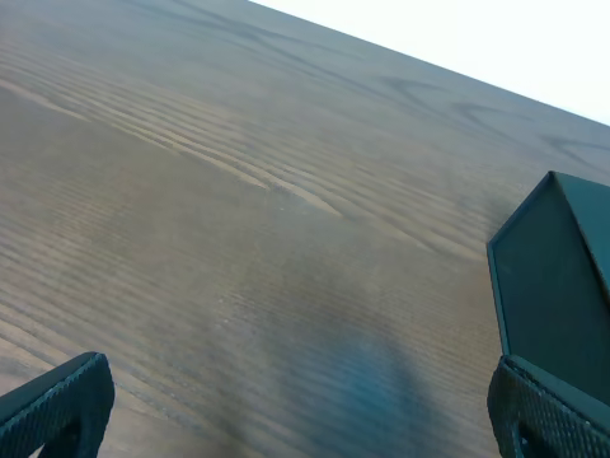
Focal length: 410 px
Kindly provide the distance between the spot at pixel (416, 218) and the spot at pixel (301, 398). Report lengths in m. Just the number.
0.182
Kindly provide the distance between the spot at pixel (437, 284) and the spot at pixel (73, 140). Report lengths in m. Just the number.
0.296
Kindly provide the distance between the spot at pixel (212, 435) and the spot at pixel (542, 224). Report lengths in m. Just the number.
0.236
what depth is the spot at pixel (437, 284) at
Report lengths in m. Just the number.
0.298
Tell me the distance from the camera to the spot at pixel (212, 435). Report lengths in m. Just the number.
0.200
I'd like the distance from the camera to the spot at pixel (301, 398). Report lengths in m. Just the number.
0.221
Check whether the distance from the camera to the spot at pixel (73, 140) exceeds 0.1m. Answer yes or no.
Yes.
